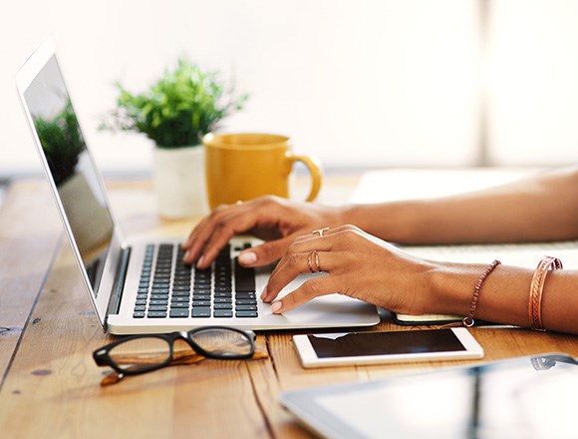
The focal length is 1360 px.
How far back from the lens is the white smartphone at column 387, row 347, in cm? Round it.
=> 103 cm
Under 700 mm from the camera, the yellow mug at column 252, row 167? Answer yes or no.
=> No
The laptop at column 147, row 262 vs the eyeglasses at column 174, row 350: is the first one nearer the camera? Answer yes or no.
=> No
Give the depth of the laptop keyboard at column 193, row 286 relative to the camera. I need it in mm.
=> 1164 mm
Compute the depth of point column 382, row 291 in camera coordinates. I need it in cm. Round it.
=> 108 cm
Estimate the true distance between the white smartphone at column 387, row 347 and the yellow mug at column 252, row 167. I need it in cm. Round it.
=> 38 cm
